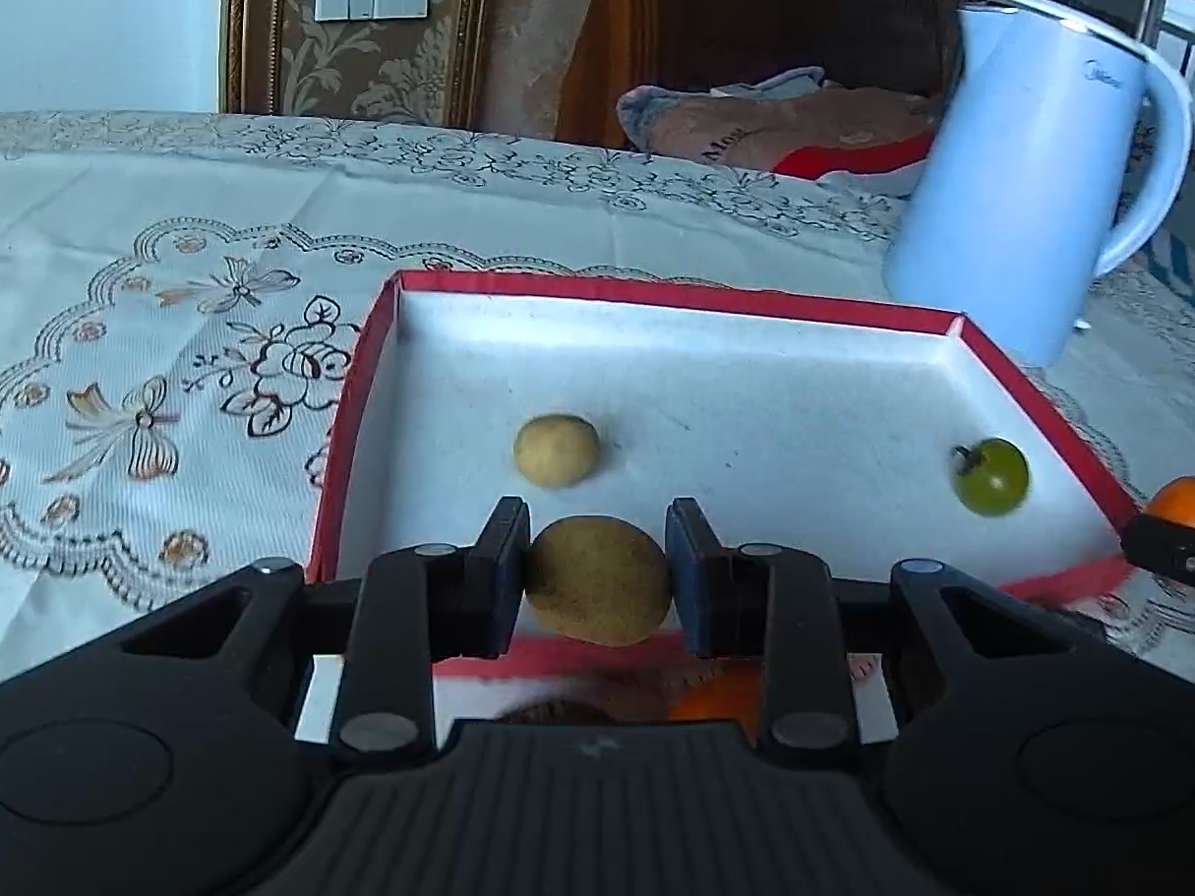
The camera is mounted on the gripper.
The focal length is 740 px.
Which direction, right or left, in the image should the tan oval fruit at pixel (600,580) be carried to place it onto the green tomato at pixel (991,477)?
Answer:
right
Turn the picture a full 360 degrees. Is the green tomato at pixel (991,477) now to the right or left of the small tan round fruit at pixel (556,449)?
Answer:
right
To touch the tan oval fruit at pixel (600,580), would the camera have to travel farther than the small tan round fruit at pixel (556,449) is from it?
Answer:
no
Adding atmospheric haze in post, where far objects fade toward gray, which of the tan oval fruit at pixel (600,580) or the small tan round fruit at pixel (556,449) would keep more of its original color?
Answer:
the tan oval fruit
